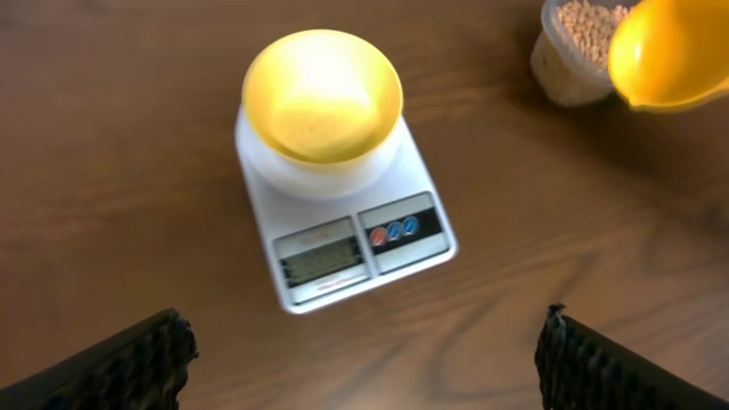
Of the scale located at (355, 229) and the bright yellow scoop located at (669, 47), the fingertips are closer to the scale.
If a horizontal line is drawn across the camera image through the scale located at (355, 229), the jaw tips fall below it.
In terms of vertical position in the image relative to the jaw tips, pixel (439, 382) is further down.
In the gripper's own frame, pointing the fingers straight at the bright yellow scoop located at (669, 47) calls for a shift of 17.8 cm to the right and 6.1 cm up.
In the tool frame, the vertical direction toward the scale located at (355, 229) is down.
